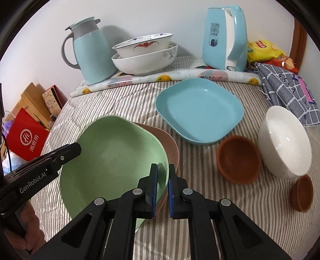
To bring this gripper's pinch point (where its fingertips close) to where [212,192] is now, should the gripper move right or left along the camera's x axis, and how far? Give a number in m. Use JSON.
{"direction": "right", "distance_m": 0.068}

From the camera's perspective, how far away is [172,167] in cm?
10.7

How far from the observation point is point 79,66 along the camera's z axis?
0.947 feet

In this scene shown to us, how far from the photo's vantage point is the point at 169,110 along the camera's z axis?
0.23 metres

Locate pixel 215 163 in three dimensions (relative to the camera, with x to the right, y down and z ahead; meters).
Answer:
(0.079, 0.041, 0.168)

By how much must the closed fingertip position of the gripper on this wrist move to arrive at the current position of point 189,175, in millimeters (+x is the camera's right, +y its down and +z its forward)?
(37, 18, 36)

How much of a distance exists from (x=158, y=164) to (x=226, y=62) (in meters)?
0.32

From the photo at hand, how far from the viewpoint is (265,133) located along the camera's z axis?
12.3 cm

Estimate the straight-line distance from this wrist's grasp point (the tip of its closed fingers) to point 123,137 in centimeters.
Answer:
6.6

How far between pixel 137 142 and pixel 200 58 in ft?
1.28

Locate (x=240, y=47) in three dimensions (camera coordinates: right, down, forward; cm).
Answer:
(17.1, -19.7, 17.5)

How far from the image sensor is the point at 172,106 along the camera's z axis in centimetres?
23.0

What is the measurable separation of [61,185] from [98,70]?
1.153 feet

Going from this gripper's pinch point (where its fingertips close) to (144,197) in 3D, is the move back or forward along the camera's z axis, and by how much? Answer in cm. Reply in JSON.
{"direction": "back", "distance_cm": 5.4}

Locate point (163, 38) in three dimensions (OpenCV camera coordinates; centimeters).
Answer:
(0.2, -23.6, 22.8)

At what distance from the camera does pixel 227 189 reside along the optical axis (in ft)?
0.47

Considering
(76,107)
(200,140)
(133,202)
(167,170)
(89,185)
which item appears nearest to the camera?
(133,202)

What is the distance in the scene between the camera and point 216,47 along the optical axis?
0.24m

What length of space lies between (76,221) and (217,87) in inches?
11.00

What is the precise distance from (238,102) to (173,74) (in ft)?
0.54

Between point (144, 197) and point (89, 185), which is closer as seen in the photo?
point (144, 197)

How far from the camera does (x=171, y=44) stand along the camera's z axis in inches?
11.47

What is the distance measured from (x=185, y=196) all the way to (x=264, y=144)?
0.451ft

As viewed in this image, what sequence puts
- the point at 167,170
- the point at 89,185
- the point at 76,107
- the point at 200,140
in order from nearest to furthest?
the point at 167,170 → the point at 89,185 → the point at 200,140 → the point at 76,107

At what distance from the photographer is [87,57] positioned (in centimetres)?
26.8

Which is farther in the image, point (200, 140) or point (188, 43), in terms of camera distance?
point (188, 43)

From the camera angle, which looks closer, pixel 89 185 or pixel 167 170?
pixel 167 170
